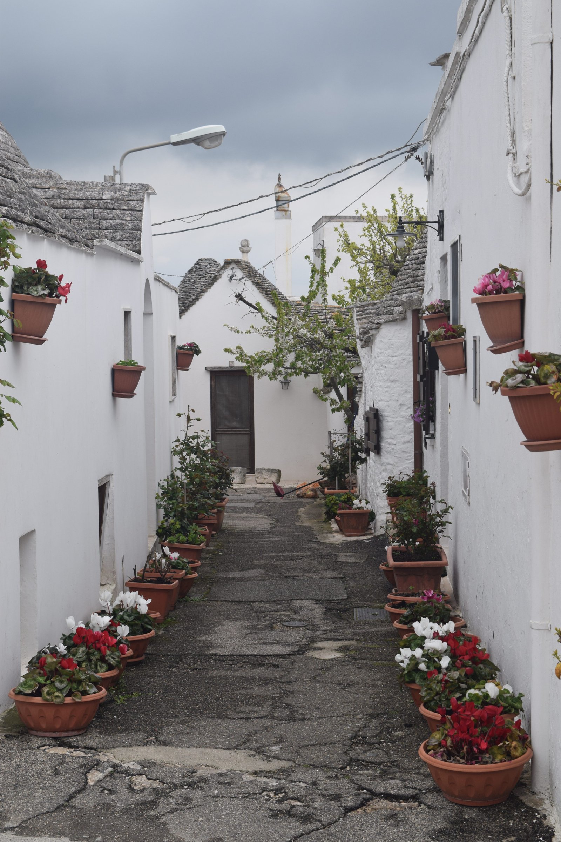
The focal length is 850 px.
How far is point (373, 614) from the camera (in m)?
8.820
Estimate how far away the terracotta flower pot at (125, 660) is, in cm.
631.6
